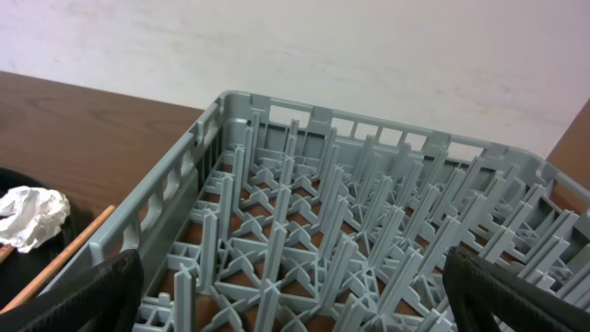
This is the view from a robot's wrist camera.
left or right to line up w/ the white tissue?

It's left for the white tissue.

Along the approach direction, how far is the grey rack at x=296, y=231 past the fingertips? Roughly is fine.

19cm from the fingertips.

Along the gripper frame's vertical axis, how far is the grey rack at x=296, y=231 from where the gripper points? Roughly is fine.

Go 13cm down.

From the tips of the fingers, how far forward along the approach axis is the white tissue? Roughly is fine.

About 15cm.

